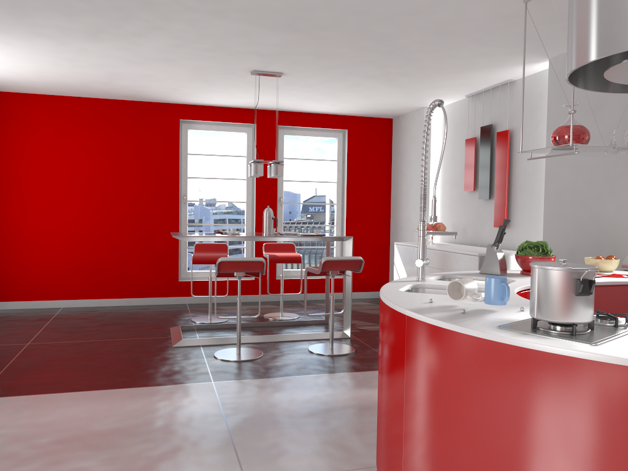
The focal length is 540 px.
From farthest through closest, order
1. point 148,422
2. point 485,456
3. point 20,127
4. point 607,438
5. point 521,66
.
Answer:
point 20,127
point 521,66
point 148,422
point 485,456
point 607,438

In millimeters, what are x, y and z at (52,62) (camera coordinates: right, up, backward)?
(-2471, 1631, -5138)

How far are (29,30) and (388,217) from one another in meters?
5.12

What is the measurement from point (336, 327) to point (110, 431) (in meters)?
3.15

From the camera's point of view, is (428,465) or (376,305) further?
(376,305)

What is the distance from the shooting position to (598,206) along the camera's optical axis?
4.20m

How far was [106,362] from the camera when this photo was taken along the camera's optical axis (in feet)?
14.3

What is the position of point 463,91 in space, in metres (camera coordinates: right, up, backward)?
(1.66, 1.60, -6.03)

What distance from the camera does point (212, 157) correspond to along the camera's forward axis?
23.9ft

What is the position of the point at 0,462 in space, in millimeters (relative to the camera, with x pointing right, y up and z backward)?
(-1516, -1095, -2628)

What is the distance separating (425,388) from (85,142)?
6059 millimetres

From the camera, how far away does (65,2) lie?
3.62 m

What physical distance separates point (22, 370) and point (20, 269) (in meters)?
2.88

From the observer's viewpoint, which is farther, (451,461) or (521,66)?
(521,66)

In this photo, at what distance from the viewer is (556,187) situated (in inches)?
183

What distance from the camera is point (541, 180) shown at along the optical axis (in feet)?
16.8

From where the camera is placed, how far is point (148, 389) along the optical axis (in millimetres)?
3717

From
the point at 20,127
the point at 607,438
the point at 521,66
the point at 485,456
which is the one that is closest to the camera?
the point at 607,438

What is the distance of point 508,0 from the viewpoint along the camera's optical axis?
136 inches

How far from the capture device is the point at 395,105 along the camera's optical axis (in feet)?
22.6

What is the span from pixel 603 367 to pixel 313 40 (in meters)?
3.59

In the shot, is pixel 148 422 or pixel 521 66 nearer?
pixel 148 422

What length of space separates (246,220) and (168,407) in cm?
424
